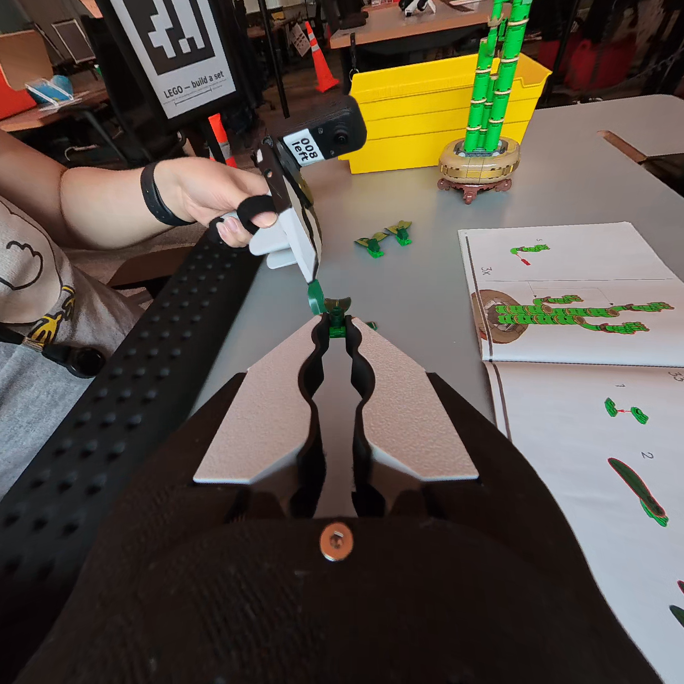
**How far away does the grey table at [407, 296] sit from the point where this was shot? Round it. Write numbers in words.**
Twenty-nine centimetres.

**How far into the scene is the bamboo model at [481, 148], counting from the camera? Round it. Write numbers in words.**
Thirty-seven centimetres.

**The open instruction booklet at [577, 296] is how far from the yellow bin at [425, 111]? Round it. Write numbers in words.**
Thirty-four centimetres.

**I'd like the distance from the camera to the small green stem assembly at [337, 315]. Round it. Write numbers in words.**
Fourteen centimetres.

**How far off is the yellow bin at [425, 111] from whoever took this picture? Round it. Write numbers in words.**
Forty-two centimetres.

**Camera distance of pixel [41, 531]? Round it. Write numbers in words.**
Eighteen centimetres.

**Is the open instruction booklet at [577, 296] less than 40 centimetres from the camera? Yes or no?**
Yes.

